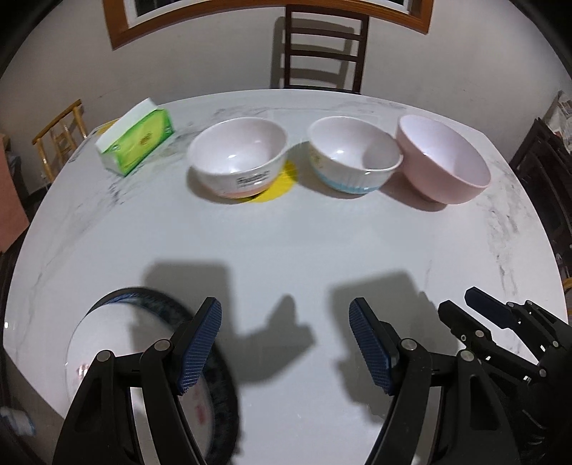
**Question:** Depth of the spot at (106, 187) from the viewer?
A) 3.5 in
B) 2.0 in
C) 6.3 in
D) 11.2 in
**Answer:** D

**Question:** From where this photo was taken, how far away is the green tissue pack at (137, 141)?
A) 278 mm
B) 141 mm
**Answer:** A

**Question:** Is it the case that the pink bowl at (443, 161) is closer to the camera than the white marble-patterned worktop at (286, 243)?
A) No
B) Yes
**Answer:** A

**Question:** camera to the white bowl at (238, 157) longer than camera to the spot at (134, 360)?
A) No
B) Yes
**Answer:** B

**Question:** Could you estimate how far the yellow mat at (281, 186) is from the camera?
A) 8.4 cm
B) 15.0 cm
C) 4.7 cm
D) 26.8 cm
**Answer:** D

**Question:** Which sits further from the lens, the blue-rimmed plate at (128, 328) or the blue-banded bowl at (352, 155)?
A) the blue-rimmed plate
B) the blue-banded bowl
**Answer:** B

